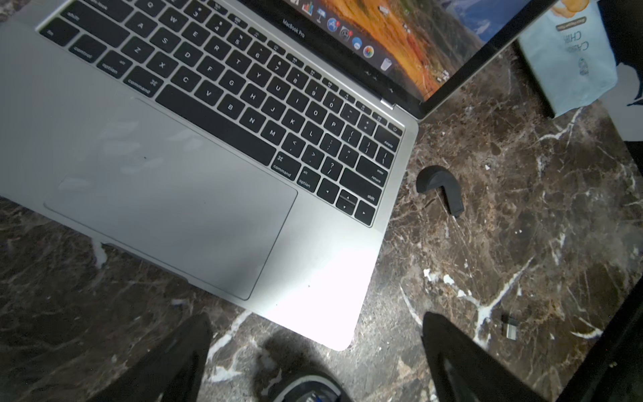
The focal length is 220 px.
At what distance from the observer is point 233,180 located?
17.3cm

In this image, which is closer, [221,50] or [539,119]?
[221,50]

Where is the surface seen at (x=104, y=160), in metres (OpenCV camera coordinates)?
(-0.142, -0.022, 0.152)

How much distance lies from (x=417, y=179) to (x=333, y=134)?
0.327ft

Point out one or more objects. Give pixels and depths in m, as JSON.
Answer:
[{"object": "counter", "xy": [521, 225], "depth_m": 0.263}, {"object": "receiver", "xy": [509, 327], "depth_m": 0.224}]

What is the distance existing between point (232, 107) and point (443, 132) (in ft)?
0.733

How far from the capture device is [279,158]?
0.610 ft

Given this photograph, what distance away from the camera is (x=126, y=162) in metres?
0.155

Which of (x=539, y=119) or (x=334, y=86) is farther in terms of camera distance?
(x=539, y=119)

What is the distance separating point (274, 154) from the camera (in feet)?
0.607

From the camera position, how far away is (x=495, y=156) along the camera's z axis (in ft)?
0.894

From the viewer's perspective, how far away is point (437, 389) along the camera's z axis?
8.8 centimetres

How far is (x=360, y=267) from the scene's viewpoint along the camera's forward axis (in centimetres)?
18.9

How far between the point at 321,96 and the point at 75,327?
0.757 ft

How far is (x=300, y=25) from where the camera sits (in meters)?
0.203

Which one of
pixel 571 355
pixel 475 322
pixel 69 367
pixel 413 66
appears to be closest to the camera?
pixel 69 367

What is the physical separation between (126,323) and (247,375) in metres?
0.085

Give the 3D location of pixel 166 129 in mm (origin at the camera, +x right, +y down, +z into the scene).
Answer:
(-109, -45, 165)
